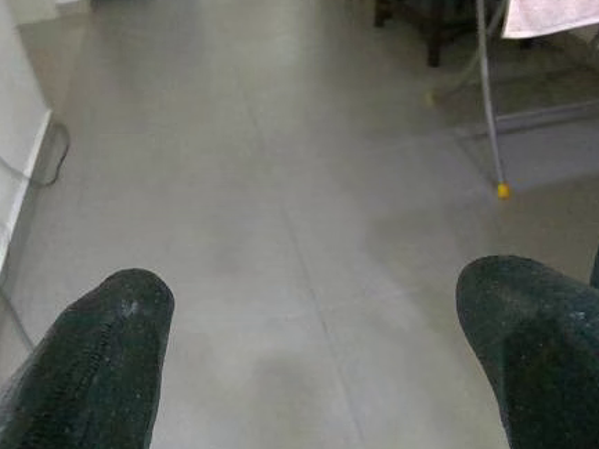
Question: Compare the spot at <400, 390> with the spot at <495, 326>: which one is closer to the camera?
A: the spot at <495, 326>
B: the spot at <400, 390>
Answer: A

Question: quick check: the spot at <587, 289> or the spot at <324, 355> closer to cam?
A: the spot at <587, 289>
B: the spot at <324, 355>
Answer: A

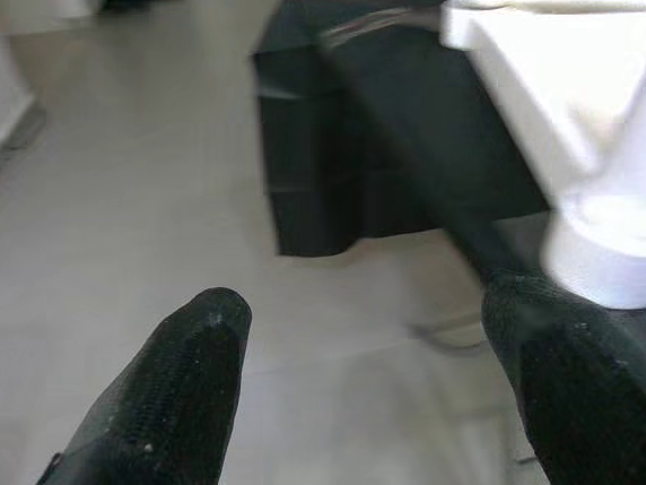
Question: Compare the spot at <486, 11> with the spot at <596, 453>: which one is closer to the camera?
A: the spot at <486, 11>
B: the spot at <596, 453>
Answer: B

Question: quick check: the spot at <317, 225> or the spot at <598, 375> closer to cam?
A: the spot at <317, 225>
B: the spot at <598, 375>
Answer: B

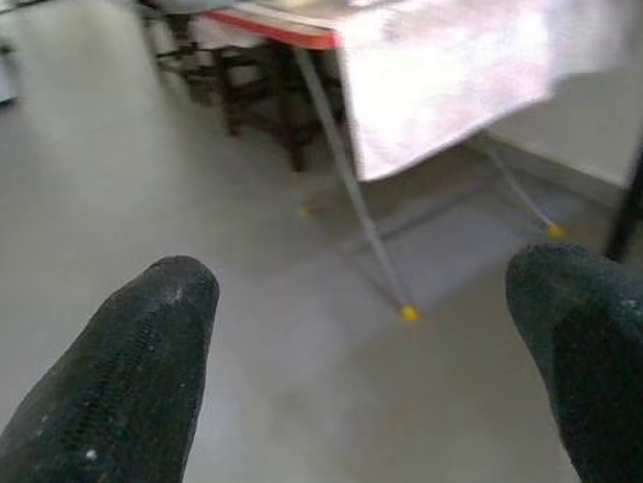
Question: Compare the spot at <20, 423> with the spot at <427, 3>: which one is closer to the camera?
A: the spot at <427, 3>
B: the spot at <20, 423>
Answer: B

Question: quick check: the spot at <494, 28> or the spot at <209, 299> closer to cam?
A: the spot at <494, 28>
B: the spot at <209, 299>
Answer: B

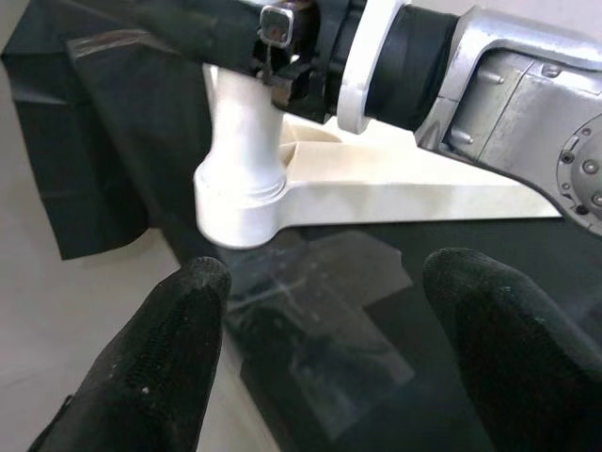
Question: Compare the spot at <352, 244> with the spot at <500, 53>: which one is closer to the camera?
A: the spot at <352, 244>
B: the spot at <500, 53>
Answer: B

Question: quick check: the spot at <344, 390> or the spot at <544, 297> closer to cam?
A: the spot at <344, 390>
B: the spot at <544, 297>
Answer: B

